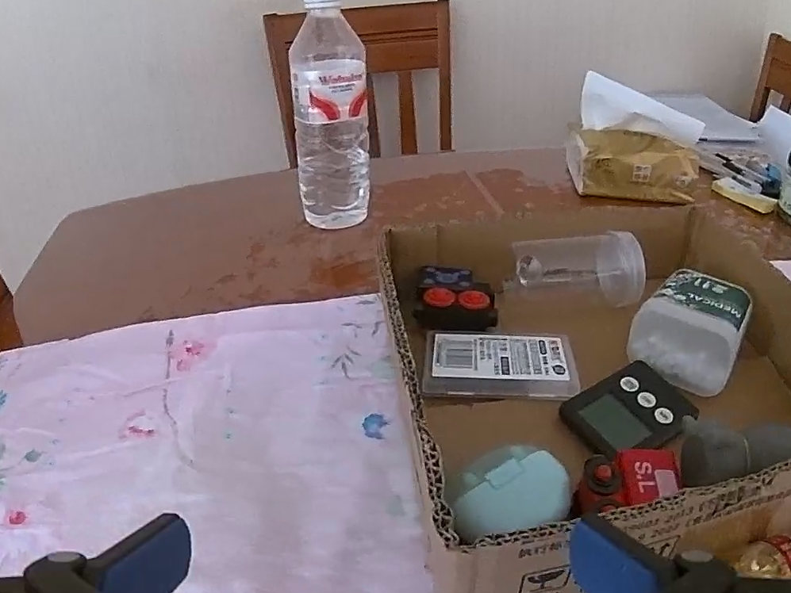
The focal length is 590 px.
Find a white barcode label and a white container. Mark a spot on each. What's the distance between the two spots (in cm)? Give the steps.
White barcode label: at (504, 357), depth ≈ 33.3 cm
White container: at (689, 332), depth ≈ 29.5 cm
Difference in the image plane ≈ 10.1 cm
Depth difference = 33.3 - 29.5 = 3.8 cm
Straight-line distance = sqrt(difference in the image plane^2 + depth difference^2) = sqrt(10.1^2 + 3.8^2) = 10.8 cm
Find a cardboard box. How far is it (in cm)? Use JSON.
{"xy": [512, 579], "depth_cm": 20.4}
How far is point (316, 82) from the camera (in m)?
0.44
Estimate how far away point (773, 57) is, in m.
1.11
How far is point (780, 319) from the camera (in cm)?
31.2
